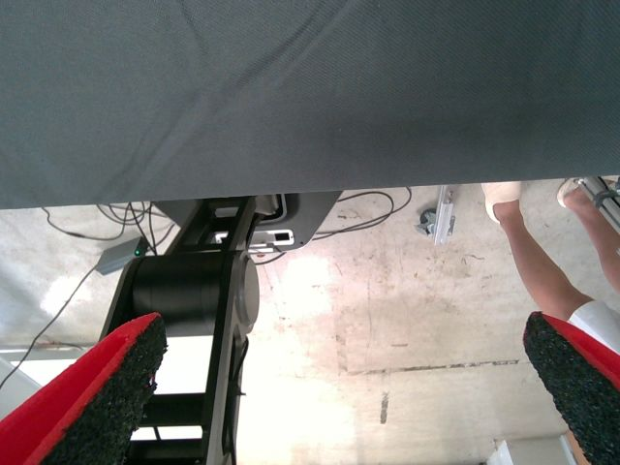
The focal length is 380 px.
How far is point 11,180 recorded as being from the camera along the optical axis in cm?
20.6

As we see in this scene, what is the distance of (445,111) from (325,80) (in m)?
0.060

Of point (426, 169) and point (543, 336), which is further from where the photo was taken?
point (426, 169)

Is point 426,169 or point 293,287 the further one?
point 293,287

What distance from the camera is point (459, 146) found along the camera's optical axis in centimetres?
19.4

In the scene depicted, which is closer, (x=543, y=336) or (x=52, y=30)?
(x=543, y=336)

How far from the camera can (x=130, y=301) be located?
506 millimetres

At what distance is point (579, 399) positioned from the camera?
7.7 centimetres

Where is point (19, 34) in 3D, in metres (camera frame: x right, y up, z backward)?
(-0.122, 0.086, -0.155)

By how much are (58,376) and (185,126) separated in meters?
0.142

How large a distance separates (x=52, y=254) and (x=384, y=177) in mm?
1877

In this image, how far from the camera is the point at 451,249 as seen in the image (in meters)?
1.648

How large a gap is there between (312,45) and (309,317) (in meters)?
1.949

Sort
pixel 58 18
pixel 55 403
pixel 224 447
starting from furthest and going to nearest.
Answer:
pixel 224 447 > pixel 58 18 > pixel 55 403

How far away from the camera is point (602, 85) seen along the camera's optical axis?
17.1cm

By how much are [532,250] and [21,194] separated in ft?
4.337

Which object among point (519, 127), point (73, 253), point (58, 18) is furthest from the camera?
point (73, 253)

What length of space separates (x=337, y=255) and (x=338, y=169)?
1.477 meters

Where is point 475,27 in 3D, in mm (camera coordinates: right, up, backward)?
(68, 88, -154)

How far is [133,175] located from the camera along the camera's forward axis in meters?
0.205

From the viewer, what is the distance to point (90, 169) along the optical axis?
0.202m

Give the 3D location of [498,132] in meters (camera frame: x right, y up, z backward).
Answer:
(0.094, 0.054, -0.188)

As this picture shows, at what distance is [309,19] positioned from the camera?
0.152m
